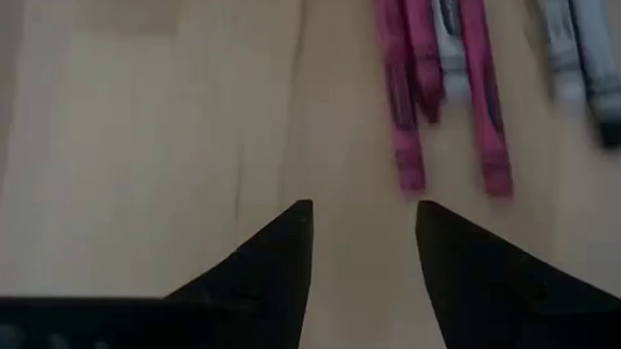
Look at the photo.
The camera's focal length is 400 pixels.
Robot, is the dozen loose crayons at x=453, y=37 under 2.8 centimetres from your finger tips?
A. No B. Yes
A
